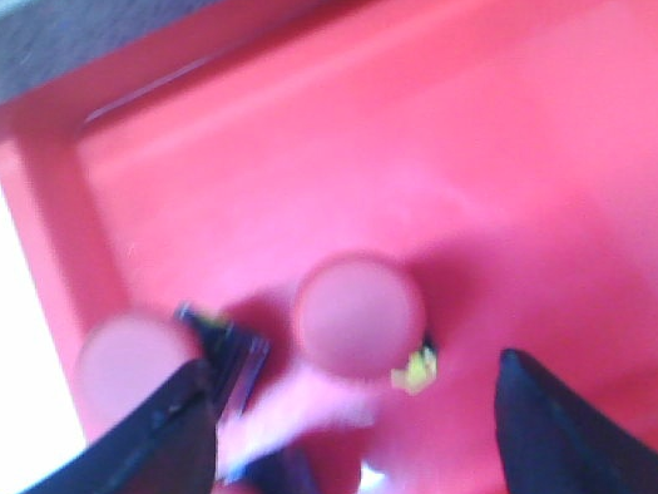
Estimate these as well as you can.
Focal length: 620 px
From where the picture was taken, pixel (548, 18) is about 26 cm away.
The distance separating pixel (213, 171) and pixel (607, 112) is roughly 17 cm.
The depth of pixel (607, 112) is 24 cm.
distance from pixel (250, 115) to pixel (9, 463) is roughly 18 cm
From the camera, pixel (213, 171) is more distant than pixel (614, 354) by 4 cm.
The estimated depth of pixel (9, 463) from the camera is 27 cm.
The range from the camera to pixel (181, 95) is 28 cm.
